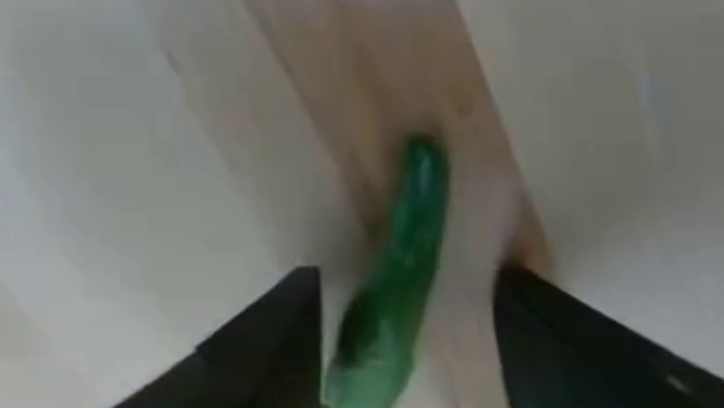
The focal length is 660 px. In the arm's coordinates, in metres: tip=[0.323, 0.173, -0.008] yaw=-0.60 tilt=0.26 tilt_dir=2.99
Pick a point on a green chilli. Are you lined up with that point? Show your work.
Green chilli: at (390, 303)
Going straight down, the gripper lands at: (409, 302)
Gap right in the picture: about -0.001 m
Gap up in the picture: about 0.008 m
Picture right, in the arm's axes = (cos(yaw), sin(yaw)) = (cos(-0.60), sin(-0.60)) = (0.825, -0.565)
Picture up, in the arm's axes = (-sin(yaw), cos(yaw)) = (0.565, 0.825)
Move = gap right * picture right + gap up * picture up = -0.001 * (0.825, -0.565) + 0.008 * (0.565, 0.825) = (0.004, 0.007) m
Target = tip + move = (0.323, 0.173) + (0.004, 0.007) = (0.327, 0.180) m
Distance to move = sqrt(0.004^2 + 0.007^2) = 0.008 m
Lined up (within 0.02 m)? 0.008 < 0.02, so yes
